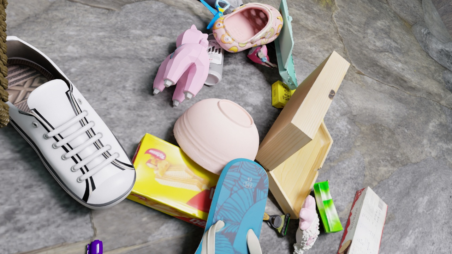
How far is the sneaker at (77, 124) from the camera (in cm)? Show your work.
Edges: (6, 37), (130, 192)
Actual size parallel to the image plane ~ 24.1 cm
Apparent size = sqrt((130 - 6)**2 + (192 - 37)**2) = 198 px
Focal length ~ 320 px
Depth = focal length * actual size / apparent size = 320 * 24.1 / 198 = 38.9 cm
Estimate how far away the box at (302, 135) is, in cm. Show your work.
Edges: (339, 54), (273, 196)
Actual size parallel to the image plane ~ 31.1 cm
Apparent size = sqrt((339 - 273)**2 + (196 - 54)**2) = 157 px
Depth = focal length * actual size / apparent size = 320 * 31.1 / 157 = 63.4 cm
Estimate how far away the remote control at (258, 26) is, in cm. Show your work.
Edges: (253, 2), (253, 46)
Actual size parallel to the image plane ~ 10.6 cm
Apparent size = 46 - 2 = 44 px
Depth = focal length * actual size / apparent size = 320 * 10.6 / 44 = 77.1 cm
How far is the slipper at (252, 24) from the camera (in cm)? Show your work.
Edges: (214, 37), (281, 15)
Actual size parallel to the image plane ~ 14.4 cm
Apparent size = sqrt((281 - 214)**2 + (37 - 15)**2) = 71 px
Depth = focal length * actual size / apparent size = 320 * 14.4 / 71 = 64.9 cm
